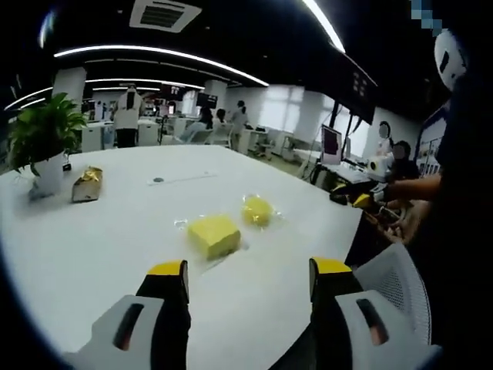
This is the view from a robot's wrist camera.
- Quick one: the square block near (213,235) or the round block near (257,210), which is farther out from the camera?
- I'd go with the round block.
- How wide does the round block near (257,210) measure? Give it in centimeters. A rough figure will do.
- Close to 7 centimeters.
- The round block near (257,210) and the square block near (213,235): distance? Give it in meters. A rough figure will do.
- 0.16 meters or so.
